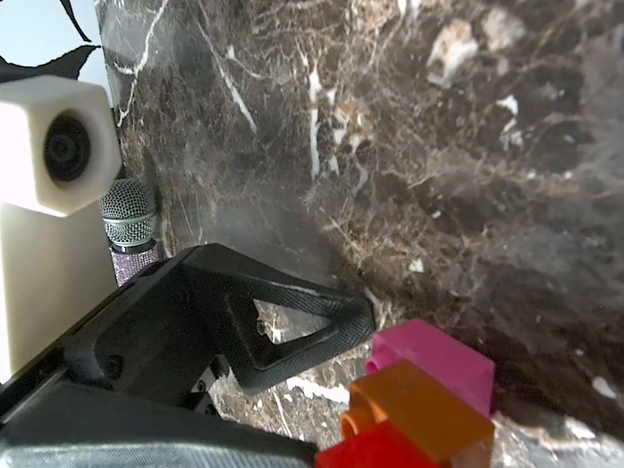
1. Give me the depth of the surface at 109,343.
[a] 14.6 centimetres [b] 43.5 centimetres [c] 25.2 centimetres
a
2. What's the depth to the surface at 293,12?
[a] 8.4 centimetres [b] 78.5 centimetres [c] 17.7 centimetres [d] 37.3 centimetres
c
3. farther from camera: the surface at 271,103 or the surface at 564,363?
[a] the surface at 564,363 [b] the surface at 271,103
b
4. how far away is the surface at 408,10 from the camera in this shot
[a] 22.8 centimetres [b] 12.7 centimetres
b
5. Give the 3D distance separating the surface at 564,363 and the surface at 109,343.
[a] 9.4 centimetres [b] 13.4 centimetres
b
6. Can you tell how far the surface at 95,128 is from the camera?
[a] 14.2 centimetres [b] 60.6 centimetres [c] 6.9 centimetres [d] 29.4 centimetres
a
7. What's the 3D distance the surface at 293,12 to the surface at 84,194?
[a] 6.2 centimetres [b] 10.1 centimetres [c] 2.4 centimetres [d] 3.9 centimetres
b
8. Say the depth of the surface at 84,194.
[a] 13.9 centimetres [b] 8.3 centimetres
a
